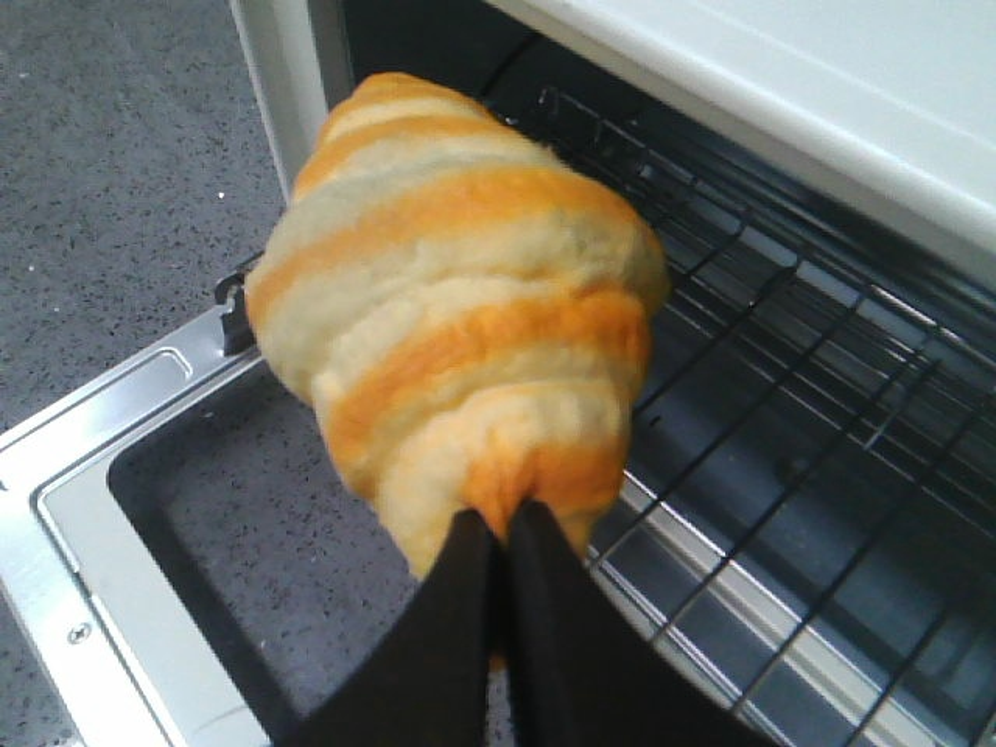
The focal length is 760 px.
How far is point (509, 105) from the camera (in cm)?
32.5
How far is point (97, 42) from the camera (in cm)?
49.1
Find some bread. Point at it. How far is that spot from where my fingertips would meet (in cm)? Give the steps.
Where the fingertips would meet: pixel (508, 564), depth ~ 11.7 cm
Bread: pixel (455, 291), depth ~ 11.5 cm
Ahead = object depth - fingertip depth = 11.5 - 11.7 = -0.2 cm
Right of the fingertips ~ -0.8 cm
Down from the fingertips ~ -4.2 cm
Total distance = sqrt(ahead**2 + right**2 + down**2) = sqrt((-0.2)**2 + (-0.8)**2 + (-4.2)**2) = 4.3 cm
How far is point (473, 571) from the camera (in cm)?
9.1
